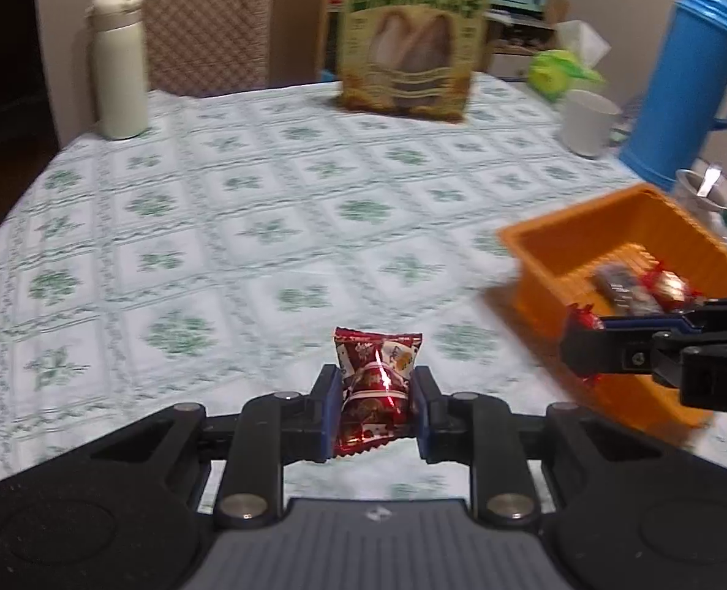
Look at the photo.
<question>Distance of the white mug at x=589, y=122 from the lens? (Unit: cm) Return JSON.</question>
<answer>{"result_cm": 57}</answer>
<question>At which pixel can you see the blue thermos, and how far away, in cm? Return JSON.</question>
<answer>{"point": [690, 79], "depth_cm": 46}</answer>
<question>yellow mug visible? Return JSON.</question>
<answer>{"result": false}</answer>
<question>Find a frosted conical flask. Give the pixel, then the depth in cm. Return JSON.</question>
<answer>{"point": null, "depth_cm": null}</answer>
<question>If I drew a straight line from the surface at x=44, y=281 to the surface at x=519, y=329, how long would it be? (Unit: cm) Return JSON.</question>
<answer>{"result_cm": 41}</answer>
